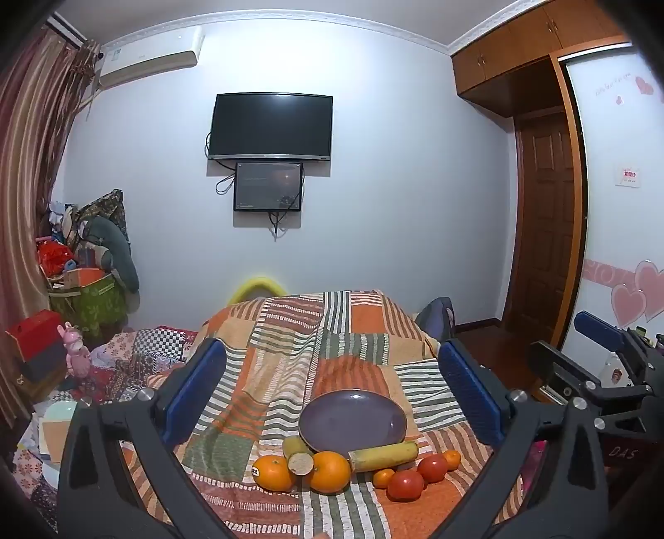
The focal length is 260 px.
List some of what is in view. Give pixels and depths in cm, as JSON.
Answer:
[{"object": "empty purple plate", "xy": [352, 420], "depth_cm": 41.5}, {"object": "TV", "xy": [271, 126], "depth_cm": 129.2}, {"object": "patchwork striped blanket", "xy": [282, 373], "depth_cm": 56.6}]

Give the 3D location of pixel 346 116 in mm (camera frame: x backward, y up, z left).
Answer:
(-1437, 972, -85)

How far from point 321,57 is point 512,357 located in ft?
8.651

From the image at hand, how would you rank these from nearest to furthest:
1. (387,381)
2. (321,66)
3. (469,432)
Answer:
(469,432) < (387,381) < (321,66)

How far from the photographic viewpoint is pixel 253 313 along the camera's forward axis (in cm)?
75.7

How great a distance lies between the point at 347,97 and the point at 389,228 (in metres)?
0.937

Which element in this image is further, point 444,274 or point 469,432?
point 444,274

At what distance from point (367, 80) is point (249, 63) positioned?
0.815 m

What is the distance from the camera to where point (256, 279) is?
1.510 metres

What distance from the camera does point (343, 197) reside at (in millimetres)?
1546

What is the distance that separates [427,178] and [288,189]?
3.187ft

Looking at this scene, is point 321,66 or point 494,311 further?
point 494,311

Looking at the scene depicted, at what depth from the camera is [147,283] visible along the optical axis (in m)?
1.358

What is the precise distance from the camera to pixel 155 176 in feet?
4.073

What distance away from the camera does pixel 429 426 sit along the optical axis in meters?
0.394

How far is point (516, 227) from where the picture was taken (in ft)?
5.988

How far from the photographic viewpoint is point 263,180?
134.6cm

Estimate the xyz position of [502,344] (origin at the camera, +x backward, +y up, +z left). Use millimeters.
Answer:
(-1798, -671, -1482)
